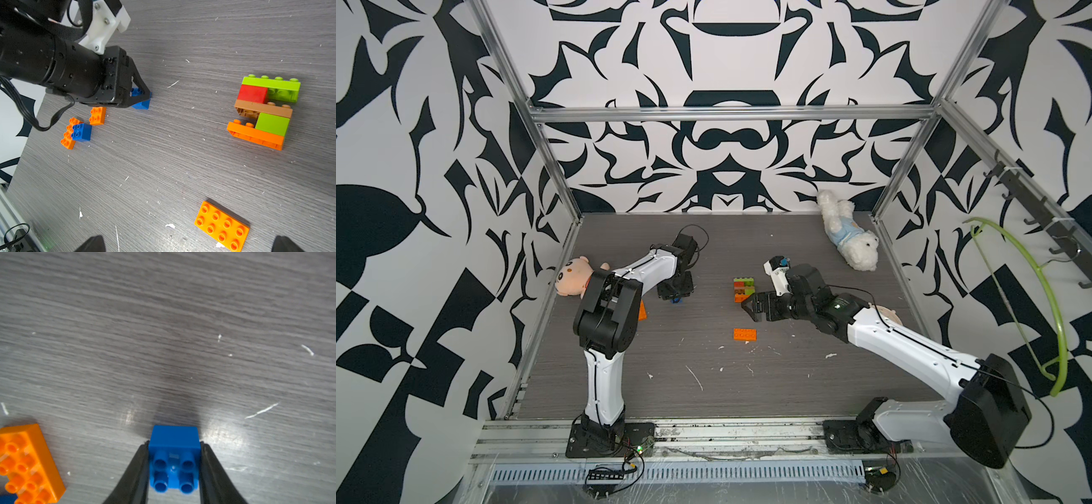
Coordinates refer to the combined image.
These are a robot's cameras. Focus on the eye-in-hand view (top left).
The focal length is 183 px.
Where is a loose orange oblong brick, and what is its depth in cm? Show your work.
Pixel: (221, 228)
Opposite edges: (198, 213), (244, 241)
Size in pixels = √((244 − 198)² + (241 − 213)²) = 54 px
Real size ≈ 6.4 cm
Depth = focal length × real size ÷ size in pixels = 183 × 6.4 ÷ 54 = 21.7 cm
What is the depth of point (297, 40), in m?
0.239
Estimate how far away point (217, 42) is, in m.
0.297
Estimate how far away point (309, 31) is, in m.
0.235
